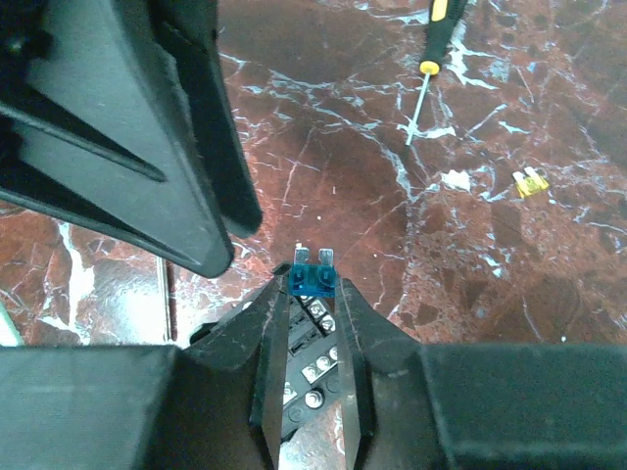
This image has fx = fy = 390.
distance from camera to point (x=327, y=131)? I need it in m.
around 0.295m

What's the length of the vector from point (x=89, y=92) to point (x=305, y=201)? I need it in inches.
around 8.0in

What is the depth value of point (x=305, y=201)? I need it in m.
around 0.285m

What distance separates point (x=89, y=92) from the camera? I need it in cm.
around 8.7cm

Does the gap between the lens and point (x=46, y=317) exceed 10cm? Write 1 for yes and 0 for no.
1

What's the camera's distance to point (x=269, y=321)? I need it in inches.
around 3.7in

